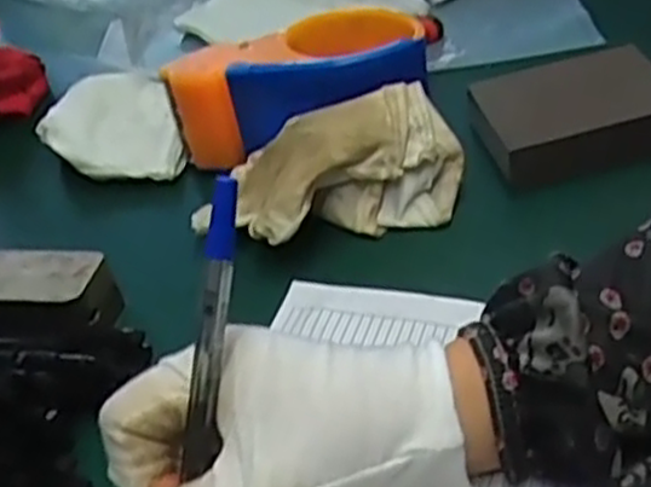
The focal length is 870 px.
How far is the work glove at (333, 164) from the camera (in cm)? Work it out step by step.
Edges: (237, 186), (462, 148)
Physical size ≈ 10.8 cm
Size in pixels = sqrt((462 - 237)^2 + (186 - 148)^2) = 228 px
Depth = focal length * physical size / size in pixels = 870 * 10.8 / 228 = 41.2 cm
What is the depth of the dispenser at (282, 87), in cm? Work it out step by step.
Edges: (179, 124), (442, 26)
Physical size ≈ 15.2 cm
Size in pixels = sqrt((442 - 179)^2 + (124 - 26)^2) = 281 px
Depth = focal length * physical size / size in pixels = 870 * 15.2 / 281 = 47.1 cm
